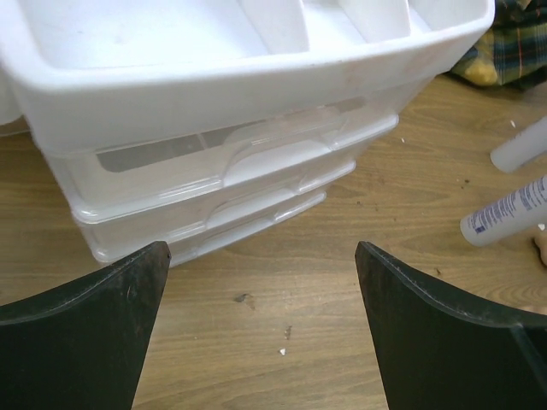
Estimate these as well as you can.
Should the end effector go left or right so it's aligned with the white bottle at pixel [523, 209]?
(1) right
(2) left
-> (1)
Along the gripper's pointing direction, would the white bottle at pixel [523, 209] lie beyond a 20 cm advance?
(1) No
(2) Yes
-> (1)
